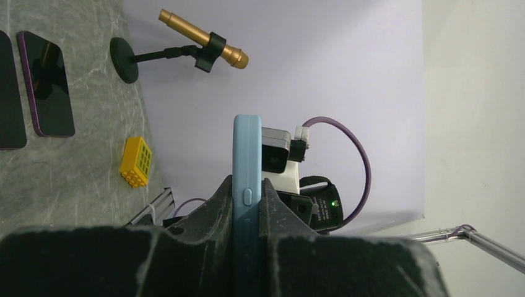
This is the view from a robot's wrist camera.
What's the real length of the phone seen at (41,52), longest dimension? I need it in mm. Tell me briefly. Around 147 mm, longest side.
